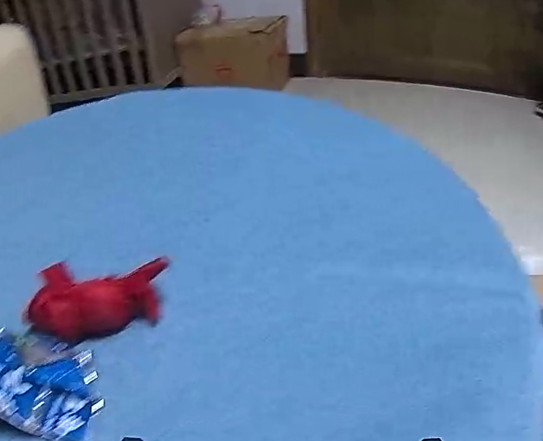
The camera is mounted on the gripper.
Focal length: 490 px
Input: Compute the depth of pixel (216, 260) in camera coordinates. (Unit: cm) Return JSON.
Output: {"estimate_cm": 38}
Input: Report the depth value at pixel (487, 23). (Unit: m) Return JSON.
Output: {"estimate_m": 2.24}
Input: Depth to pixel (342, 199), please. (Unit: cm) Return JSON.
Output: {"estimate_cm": 44}
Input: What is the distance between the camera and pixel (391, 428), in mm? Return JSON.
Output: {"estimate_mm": 245}
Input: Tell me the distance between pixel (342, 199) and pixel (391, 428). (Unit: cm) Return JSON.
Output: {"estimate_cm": 24}
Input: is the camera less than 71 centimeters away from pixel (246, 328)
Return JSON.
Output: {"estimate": true}
